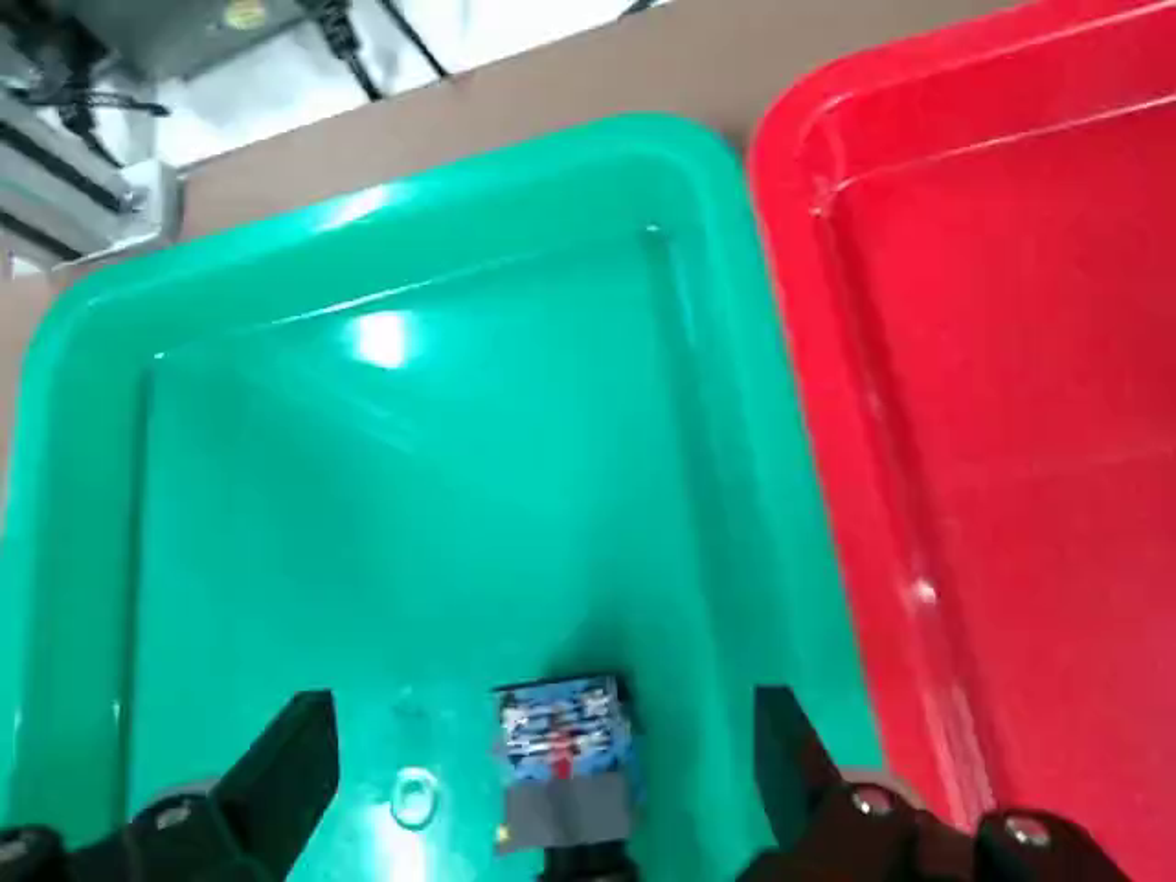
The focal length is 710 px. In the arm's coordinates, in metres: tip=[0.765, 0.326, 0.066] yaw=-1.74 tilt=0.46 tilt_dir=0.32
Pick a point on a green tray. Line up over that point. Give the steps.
Green tray: at (438, 436)
Where the gripper would land: (584, 687)
Error right in the image ≈ -0.056 m
Error up in the image ≈ 0.080 m
Image right, in the arm's axes = (cos(yaw), sin(yaw)) = (cos(-1.74), sin(-1.74)) = (-0.168, -0.986)
Image up, in the arm's axes = (-sin(yaw), cos(yaw)) = (0.986, -0.168)
Move = error right × image right + error up × image up = -0.056 × (-0.168, -0.986) + 0.080 × (0.986, -0.168) = (0.088, 0.042) m
Target = tip + move = (0.765, 0.326) + (0.088, 0.042) = (0.853, 0.368) m
Length of the move = √(0.088² + 0.042²) = 0.098 m
Lined up already (within 0.02 m)? 0.098 ≥ 0.02, so no
